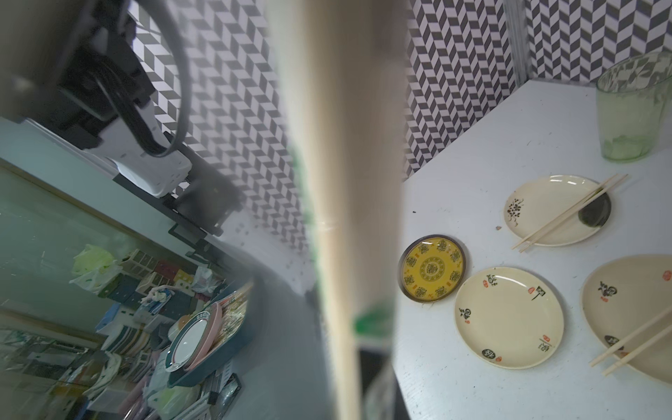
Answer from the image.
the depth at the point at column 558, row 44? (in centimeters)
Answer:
57.0 centimeters
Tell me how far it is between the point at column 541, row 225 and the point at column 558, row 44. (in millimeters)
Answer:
461 millimeters
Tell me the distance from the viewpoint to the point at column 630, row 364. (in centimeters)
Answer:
27.9 centimeters
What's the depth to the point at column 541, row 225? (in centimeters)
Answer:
42.5 centimeters
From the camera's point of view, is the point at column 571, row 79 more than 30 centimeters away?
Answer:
yes
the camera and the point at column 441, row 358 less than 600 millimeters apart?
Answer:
yes
